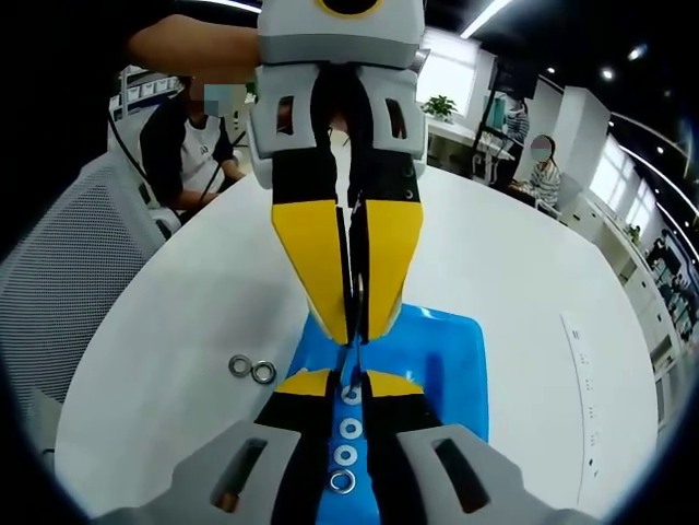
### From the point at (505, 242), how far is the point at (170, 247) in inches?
roughly 20.6 inches

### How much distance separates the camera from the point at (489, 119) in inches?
Estimated at 46.7 inches.

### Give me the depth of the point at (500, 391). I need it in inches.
That's 6.3 inches.

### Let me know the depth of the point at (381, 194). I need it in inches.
Roughly 3.0 inches.

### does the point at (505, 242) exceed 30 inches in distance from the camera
no

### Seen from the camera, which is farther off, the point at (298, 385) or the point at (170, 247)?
My answer is the point at (170, 247).

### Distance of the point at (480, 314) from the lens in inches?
I'd estimate 8.9 inches.

